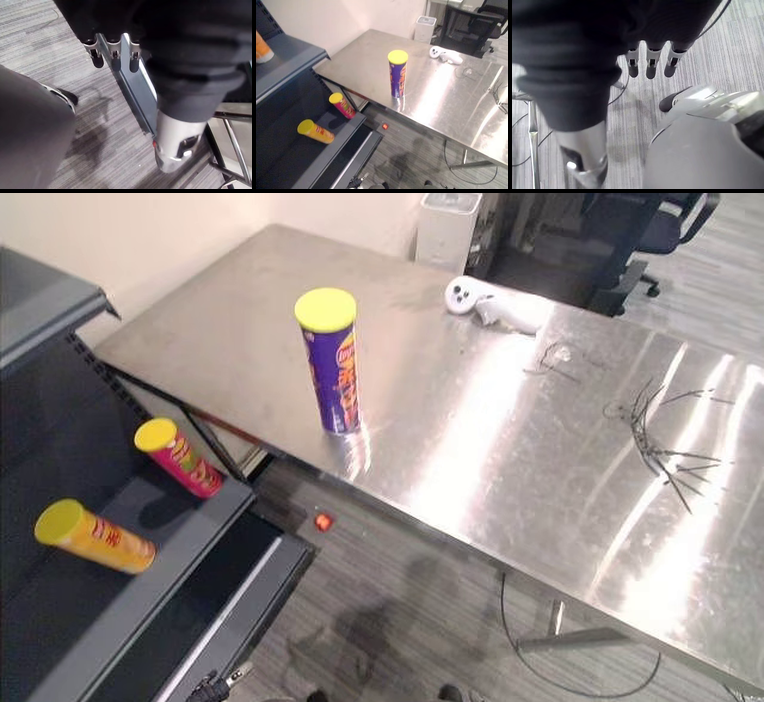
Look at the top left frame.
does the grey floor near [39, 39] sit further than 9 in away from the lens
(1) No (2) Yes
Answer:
2
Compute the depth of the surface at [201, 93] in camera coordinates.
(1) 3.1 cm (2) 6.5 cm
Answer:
2
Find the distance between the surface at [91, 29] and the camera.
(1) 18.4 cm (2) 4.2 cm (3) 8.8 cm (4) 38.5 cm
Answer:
3
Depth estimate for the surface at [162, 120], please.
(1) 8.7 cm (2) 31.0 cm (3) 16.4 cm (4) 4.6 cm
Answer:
1
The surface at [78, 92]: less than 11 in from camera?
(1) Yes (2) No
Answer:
2
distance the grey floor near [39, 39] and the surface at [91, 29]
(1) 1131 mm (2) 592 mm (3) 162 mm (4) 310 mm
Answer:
2
